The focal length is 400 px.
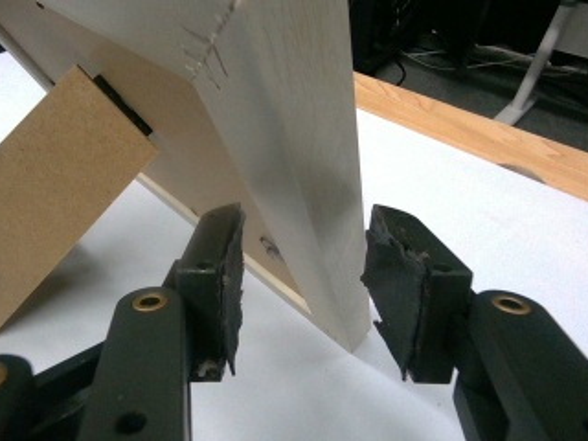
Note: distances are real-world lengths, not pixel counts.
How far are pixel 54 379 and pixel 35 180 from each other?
0.428 ft

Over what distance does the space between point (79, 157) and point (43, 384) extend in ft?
0.40

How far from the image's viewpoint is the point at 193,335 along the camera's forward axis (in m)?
0.07

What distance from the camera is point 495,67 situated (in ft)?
5.84

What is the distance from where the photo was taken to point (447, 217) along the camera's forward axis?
0.29 meters

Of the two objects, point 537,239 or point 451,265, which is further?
point 537,239

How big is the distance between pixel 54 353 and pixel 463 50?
1715 mm

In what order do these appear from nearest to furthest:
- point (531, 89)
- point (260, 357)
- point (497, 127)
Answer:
1. point (260, 357)
2. point (497, 127)
3. point (531, 89)

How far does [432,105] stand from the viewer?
1.427ft

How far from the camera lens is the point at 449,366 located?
78 millimetres

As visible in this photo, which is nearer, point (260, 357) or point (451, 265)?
point (451, 265)

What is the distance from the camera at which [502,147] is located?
1.262ft

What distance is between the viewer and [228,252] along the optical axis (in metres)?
0.08

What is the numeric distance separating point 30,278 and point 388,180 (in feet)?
0.81

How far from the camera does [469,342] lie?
6.8 centimetres

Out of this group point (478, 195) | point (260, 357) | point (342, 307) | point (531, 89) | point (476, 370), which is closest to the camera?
point (476, 370)

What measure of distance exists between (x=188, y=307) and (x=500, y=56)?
80.02 inches

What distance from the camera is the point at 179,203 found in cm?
27.1

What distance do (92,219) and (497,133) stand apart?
0.38 metres

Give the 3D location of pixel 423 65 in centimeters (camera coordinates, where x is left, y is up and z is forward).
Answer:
(-57.0, 68.8, 180.7)

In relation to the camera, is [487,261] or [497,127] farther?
[497,127]

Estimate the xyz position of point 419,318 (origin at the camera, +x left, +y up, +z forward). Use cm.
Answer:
(-2.3, -1.8, 7.5)

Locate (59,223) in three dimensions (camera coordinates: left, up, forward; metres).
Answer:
(0.103, -0.001, 0.169)
